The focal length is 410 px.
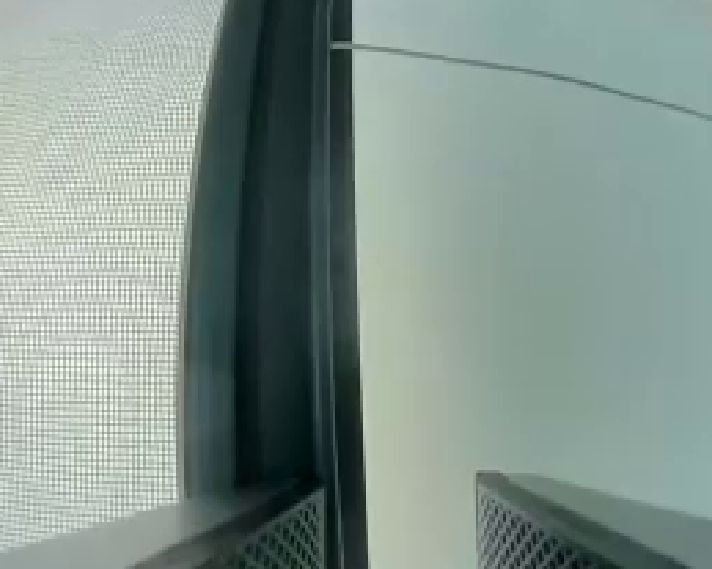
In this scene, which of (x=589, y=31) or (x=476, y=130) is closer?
(x=476, y=130)

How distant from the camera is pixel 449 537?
0.529 feet

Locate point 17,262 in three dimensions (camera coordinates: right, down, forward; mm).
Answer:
(-153, -10, 163)

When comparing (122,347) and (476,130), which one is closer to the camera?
(122,347)

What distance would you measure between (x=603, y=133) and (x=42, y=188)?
12.28 inches

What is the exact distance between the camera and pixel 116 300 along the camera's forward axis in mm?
166

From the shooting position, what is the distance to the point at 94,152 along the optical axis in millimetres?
179

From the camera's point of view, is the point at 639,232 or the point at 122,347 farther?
the point at 639,232

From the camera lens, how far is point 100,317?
16.4 centimetres

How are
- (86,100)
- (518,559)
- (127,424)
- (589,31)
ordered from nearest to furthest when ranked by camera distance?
(518,559)
(127,424)
(86,100)
(589,31)

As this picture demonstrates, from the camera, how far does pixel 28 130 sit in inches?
6.95

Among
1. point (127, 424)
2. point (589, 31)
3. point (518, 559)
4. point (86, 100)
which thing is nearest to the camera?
point (518, 559)

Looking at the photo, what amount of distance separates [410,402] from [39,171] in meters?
0.204

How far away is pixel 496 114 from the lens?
21.6 centimetres

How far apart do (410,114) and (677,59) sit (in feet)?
0.881

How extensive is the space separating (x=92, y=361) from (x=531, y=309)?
0.199 metres

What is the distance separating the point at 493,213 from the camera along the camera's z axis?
0.200m

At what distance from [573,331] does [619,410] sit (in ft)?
0.169

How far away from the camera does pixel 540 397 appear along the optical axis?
0.182m

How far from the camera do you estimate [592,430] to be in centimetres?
18.3

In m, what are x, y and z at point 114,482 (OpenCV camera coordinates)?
(-0.101, 0.081, 0.151)

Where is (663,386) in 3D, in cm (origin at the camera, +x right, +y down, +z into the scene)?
(17.2, 5.8, 19.4)

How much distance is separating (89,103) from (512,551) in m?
0.253
